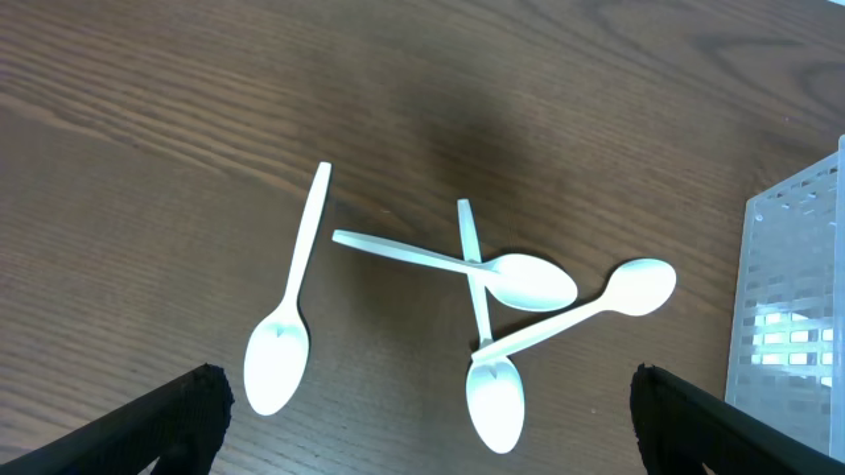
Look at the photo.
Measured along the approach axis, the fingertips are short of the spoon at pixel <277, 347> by 14cm.
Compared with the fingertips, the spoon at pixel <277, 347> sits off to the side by 9cm left.
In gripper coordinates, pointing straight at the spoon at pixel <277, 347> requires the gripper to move down.
